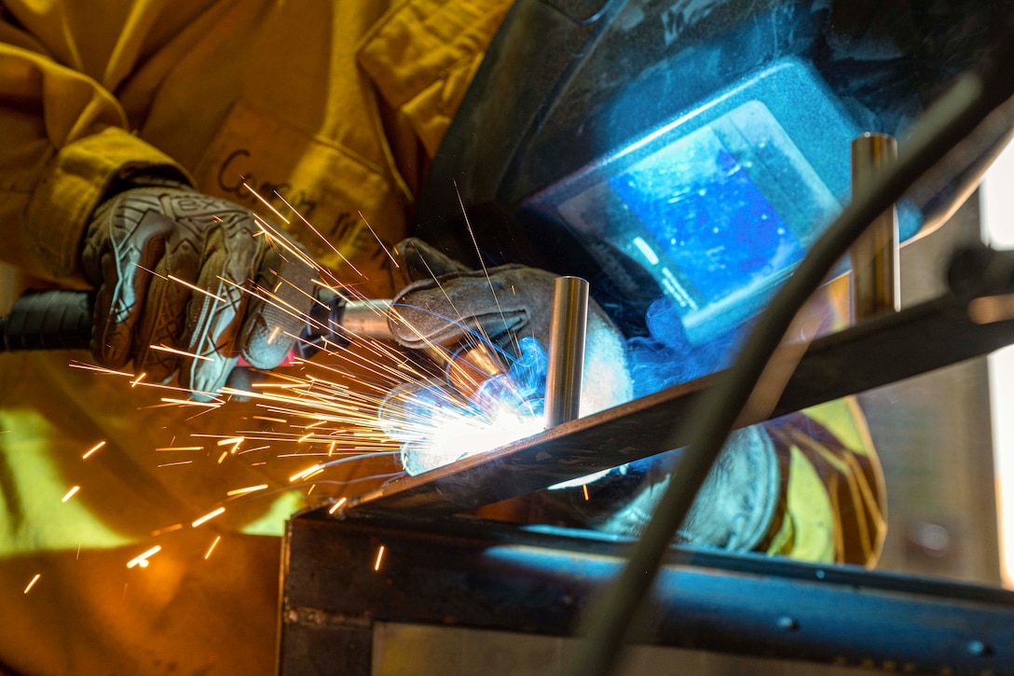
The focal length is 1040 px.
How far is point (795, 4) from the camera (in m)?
0.601
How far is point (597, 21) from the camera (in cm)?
67.2
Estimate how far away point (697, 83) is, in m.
0.622
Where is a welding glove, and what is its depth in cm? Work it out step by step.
Location: (500, 316)
Edges: (399, 269), (625, 366)
Size in pixels = sqrt((625 - 399)^2 + (366 - 269)^2) = 246 px
Actual size ≈ 14.0 cm
Distance = focal length * actual size / size in pixels = 1040 * 14.0 / 246 = 59.2 cm
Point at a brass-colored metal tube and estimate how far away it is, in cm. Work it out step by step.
Location: (876, 238)
Edges: (872, 134), (874, 315)
Size in pixels = sqrt((874 - 872)^2 + (315 - 134)^2) = 181 px
Actual size ≈ 7.3 cm
Distance = focal length * actual size / size in pixels = 1040 * 7.3 / 181 = 41.9 cm
